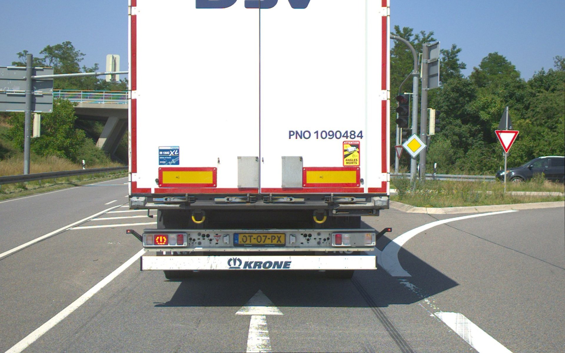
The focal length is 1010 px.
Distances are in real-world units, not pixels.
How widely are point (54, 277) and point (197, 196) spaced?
376 centimetres

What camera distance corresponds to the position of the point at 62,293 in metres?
11.3

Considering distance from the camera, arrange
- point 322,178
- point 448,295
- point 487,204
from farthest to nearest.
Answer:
1. point 487,204
2. point 448,295
3. point 322,178

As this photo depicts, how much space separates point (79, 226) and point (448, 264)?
9.76 metres

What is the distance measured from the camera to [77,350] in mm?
7953

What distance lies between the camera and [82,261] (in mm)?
14691

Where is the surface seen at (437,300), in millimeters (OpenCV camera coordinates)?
(1696, 1372, 10906)

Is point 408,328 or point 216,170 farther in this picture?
point 216,170

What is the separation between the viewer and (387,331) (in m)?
9.12

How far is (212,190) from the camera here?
9.83 meters

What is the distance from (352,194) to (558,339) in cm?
240

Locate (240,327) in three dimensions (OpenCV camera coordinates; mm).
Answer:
(-365, 1413, 9249)

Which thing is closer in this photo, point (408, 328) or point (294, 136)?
point (408, 328)

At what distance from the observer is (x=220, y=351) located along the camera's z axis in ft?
26.0

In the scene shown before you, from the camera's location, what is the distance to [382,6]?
9794 millimetres

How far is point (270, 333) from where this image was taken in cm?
912

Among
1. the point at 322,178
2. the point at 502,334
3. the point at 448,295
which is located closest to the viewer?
the point at 502,334

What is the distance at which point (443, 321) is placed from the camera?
947cm

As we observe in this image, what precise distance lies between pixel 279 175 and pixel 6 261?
19.5 feet

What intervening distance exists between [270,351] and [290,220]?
3.93 metres

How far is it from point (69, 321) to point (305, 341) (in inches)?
91.8

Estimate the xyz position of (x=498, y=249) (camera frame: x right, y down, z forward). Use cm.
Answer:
(369, 128, 1707)
